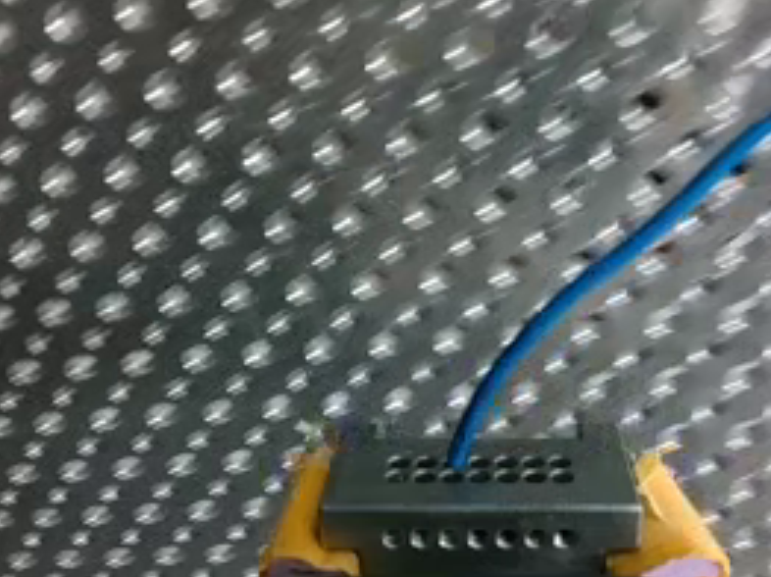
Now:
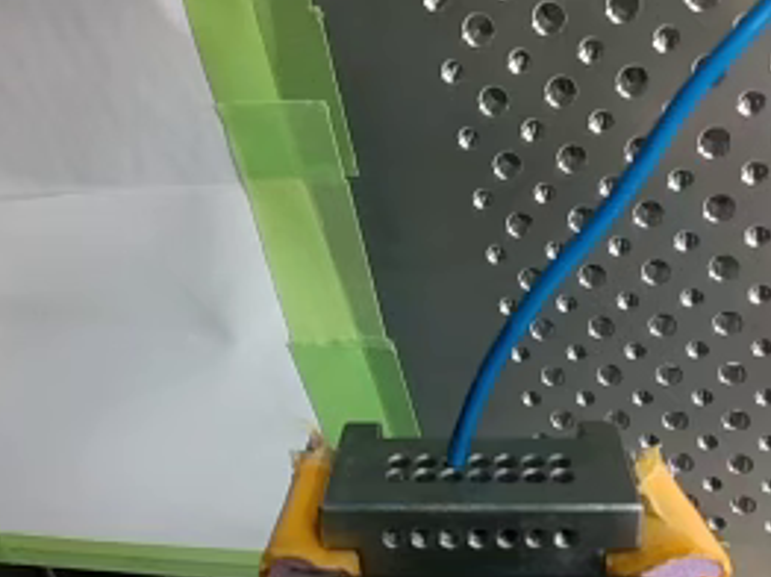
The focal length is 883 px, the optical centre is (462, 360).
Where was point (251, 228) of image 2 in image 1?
out of view
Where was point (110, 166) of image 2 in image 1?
out of view
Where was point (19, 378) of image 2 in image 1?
out of view
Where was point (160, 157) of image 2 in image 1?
out of view
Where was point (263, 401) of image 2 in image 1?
out of view
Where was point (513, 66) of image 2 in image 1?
out of view
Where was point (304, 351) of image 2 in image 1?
out of view
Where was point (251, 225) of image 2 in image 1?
out of view
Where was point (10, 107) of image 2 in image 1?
out of view
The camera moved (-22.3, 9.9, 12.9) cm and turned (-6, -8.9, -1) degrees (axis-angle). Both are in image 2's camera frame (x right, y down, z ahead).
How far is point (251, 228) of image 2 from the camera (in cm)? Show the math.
Same point in image 1: out of view, so can't triangulate
Depth ≈ 31.5 cm
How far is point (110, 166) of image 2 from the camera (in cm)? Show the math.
Same point in image 1: out of view, so can't triangulate
Depth ≈ 32.1 cm
